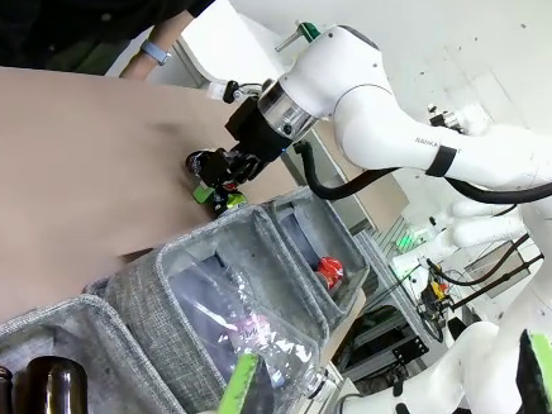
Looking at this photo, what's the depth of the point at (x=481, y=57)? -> 2948 mm
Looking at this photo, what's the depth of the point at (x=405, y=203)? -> 2754 mm
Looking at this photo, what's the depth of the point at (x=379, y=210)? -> 2045 mm
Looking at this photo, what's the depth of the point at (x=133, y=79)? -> 836 mm
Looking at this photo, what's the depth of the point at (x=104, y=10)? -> 605 mm
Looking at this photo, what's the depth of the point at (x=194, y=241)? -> 527 mm
